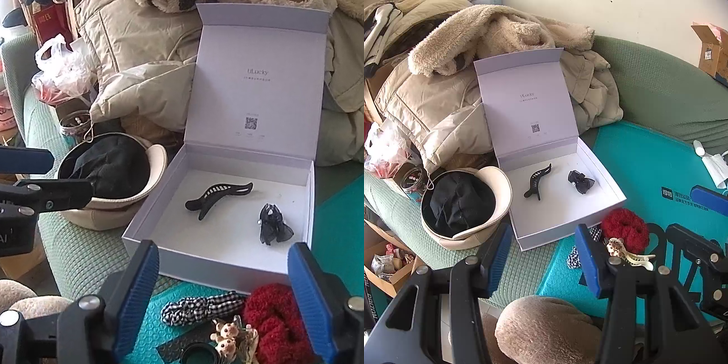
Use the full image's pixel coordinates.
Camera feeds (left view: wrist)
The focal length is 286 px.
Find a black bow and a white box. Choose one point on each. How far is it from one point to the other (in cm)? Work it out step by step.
Black bow: pixel (274, 224), depth ≈ 38.2 cm
White box: pixel (150, 227), depth ≈ 39.5 cm
Difference across the image ≈ 17.4 cm
Depth difference = 39.5 - 38.2 = 1.3 cm
Total distance = √(difference across the image² + depth difference²) = √(17.4² + 1.3²) = 17.4 cm
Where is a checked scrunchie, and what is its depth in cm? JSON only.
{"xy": [199, 306], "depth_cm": 28.6}
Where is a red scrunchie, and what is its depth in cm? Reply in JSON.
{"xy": [279, 324], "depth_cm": 25.0}
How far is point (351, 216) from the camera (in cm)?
42.7
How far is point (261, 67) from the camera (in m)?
0.468
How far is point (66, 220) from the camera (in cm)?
41.5
